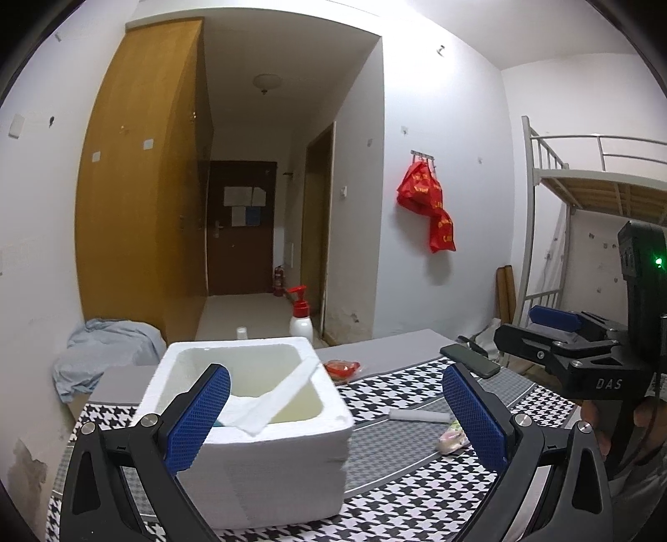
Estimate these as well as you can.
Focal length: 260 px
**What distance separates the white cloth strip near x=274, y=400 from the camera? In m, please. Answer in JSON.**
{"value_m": 0.190}

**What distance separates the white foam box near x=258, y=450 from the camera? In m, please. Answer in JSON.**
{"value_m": 0.149}

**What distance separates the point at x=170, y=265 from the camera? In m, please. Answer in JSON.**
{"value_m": 1.426}

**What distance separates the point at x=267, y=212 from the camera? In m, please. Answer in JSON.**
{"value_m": 3.664}

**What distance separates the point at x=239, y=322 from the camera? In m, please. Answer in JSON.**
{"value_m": 2.700}

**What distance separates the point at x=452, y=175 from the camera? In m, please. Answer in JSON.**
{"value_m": 1.592}

